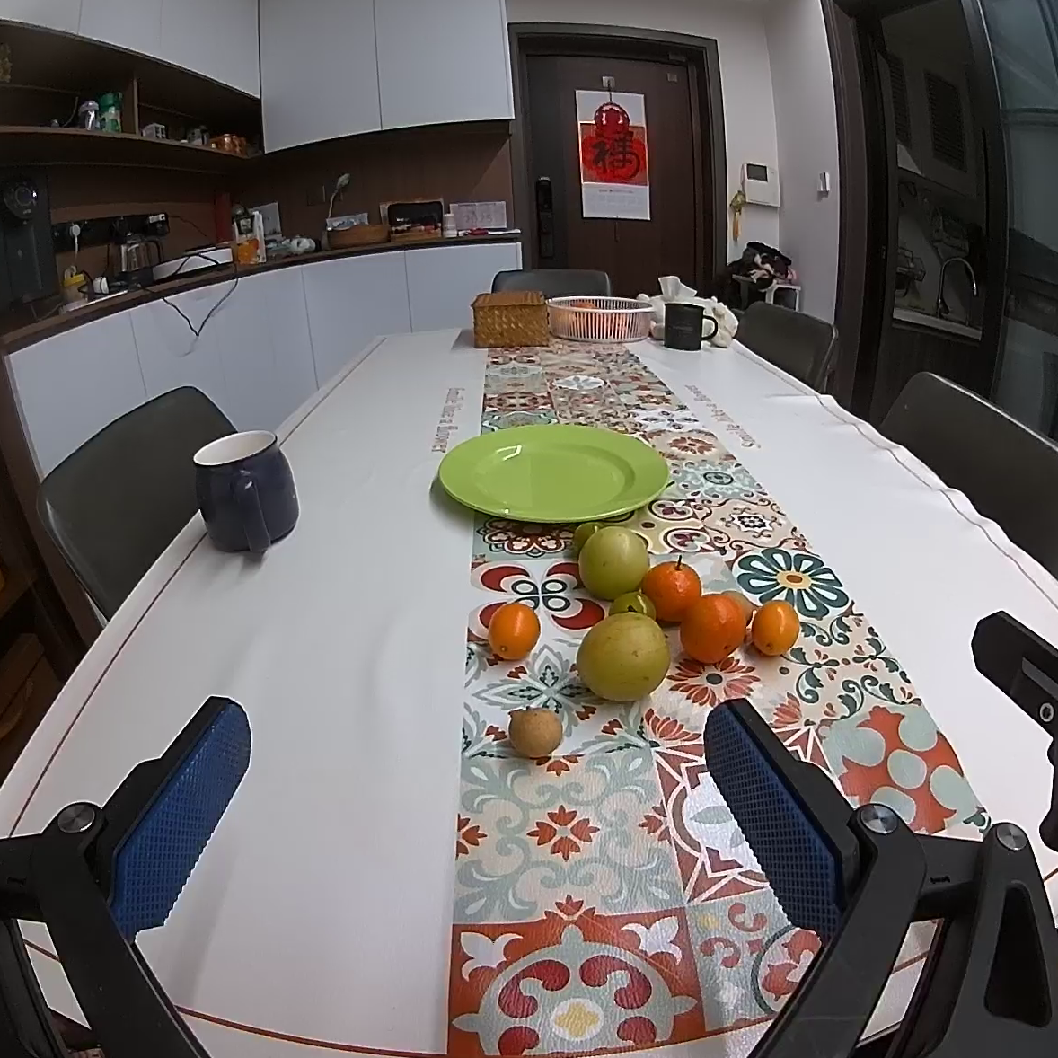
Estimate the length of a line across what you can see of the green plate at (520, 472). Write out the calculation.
Physical size ≈ 21.5 cm
Opposite edges: (438, 473), (668, 473)
Size in pixels = 668 − 438 = 230 px
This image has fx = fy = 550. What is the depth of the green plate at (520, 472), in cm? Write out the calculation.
Distance = focal length × physical size ÷ size in pixels = 550 × 21.5 ÷ 230 = 51.4 cm
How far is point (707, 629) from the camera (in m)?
0.292
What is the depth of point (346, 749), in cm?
27.3
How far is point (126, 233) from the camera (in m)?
1.283
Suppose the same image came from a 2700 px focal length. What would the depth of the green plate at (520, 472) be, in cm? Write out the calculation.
Distance = focal length × physical size ÷ size in pixels = 2700 × 21.5 ÷ 230 = 252.4 cm
